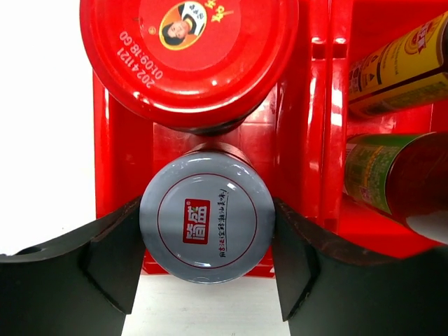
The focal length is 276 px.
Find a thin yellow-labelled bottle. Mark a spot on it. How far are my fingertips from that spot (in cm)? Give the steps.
Where the fingertips would meet: pixel (208, 202), depth ≈ 14.9 cm
Thin yellow-labelled bottle: pixel (399, 66), depth ≈ 13.6 cm
Ahead = object depth - fingertip depth = 13.6 - 14.9 = -1.3 cm
Right of the fingertips ≈ 9.6 cm
Down from the fingertips ≈ -6.9 cm
Distance = √(ahead² + right² + down²) = √((-1.3)² + 9.6² + (-6.9)²) = 11.9 cm
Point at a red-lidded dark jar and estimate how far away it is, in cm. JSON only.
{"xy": [188, 56], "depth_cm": 8.2}
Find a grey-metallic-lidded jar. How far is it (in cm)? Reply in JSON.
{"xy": [207, 221], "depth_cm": 11.5}
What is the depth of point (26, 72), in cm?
21.8
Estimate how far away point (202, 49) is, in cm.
8.2
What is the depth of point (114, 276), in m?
0.101
